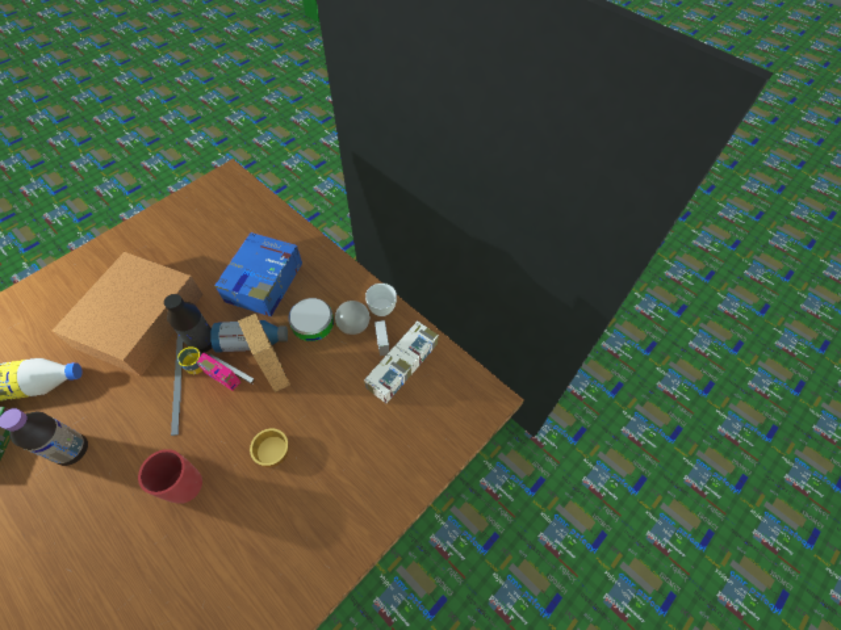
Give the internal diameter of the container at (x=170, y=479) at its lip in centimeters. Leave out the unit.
6.0
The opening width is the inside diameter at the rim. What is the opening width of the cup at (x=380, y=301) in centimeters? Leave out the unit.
5.9
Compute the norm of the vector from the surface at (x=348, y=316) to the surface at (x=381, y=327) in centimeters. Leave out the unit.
6.5
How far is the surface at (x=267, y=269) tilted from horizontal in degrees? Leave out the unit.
0
